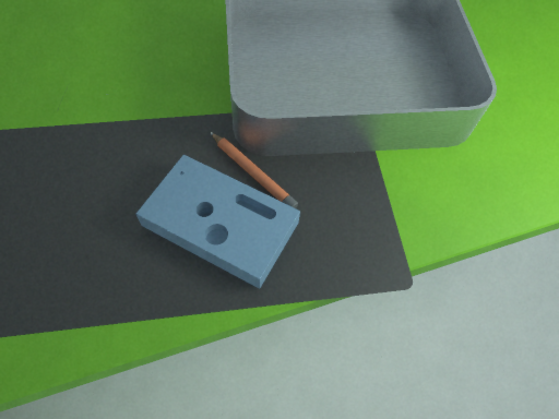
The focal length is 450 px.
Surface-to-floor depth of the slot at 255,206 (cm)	1.4
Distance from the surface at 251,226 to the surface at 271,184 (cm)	6.2
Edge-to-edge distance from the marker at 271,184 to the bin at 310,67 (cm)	1.0
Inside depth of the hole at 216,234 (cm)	1.1
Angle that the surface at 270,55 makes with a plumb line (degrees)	90
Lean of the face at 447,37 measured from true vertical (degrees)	0
